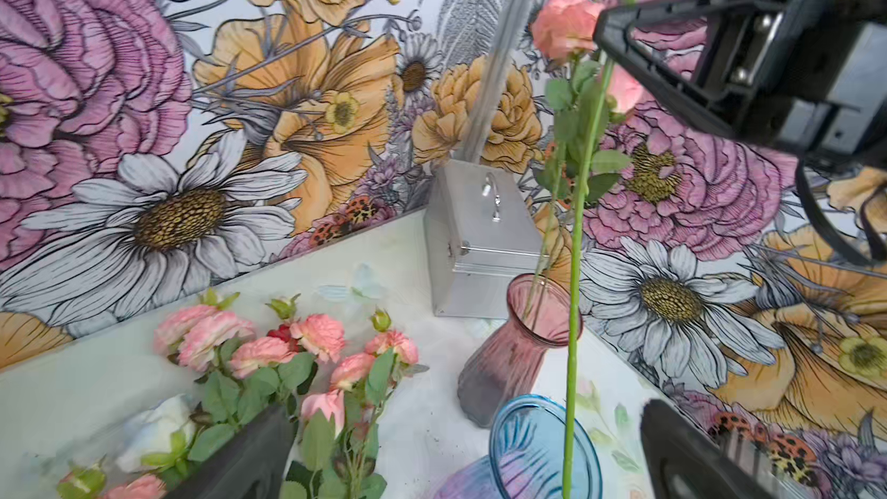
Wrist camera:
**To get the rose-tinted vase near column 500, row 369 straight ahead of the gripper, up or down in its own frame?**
down

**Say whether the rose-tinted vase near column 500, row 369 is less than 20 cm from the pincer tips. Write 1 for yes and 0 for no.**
0

